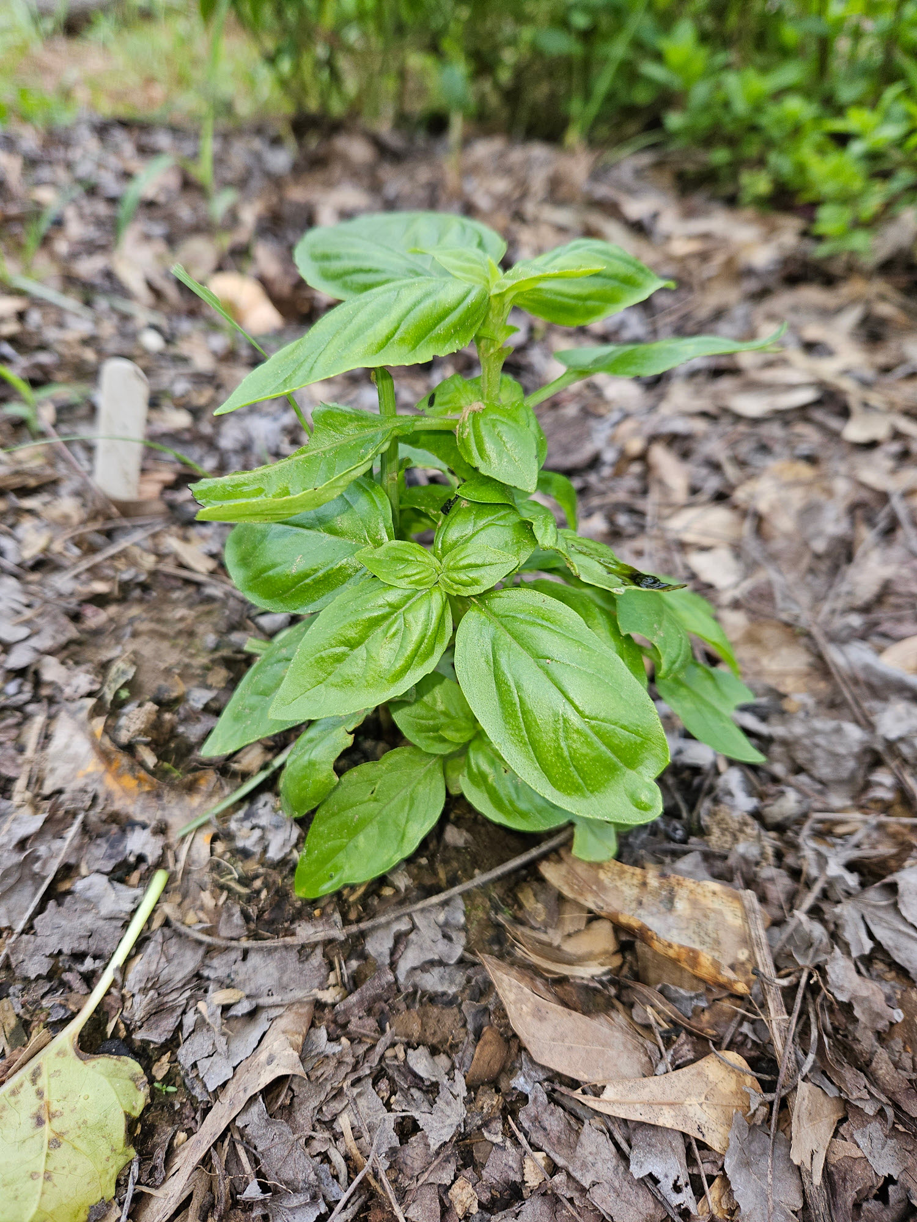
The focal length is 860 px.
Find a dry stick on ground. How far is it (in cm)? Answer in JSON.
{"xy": [385, 915], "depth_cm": 28.5}
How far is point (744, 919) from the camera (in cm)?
28.4
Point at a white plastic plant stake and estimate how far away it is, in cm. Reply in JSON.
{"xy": [120, 424], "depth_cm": 38.6}
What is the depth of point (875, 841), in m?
0.309
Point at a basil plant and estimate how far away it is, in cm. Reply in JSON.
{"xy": [480, 574], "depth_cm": 24.8}
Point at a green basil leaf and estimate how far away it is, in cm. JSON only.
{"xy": [371, 335], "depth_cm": 22.7}
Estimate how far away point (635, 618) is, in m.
0.267
